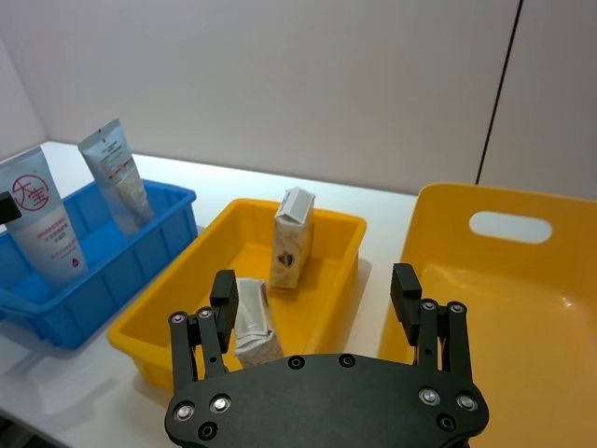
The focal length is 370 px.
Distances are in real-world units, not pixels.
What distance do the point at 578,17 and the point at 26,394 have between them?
69.2 centimetres

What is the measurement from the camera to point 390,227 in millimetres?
533

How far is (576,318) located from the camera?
0.388 metres

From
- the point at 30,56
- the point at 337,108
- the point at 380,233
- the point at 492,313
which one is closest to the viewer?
the point at 492,313

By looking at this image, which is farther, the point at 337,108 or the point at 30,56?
the point at 30,56

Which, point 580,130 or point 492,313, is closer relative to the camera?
point 492,313

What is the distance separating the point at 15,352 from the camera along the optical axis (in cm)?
38.0

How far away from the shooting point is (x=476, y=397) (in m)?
0.105

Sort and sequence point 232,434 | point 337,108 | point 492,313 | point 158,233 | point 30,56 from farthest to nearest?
point 30,56, point 337,108, point 158,233, point 492,313, point 232,434

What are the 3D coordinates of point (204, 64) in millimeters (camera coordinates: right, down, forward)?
(-160, -267, 614)

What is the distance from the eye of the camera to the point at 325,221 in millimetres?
439

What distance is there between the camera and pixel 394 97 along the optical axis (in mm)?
536

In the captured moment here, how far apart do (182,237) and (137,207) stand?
2.76 inches

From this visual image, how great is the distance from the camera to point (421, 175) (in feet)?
1.957

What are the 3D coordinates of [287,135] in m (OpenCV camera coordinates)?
(-0.022, -0.153, 0.642)

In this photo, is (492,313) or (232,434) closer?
(232,434)

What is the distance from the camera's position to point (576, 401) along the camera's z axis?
32.2 centimetres

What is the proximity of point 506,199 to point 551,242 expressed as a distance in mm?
71

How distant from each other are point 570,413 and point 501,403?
2.19 inches

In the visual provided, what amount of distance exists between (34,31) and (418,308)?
869 millimetres

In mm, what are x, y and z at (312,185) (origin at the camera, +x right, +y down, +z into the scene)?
(22, -66, 638)

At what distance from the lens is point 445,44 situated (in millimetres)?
470

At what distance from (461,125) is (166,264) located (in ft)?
1.494
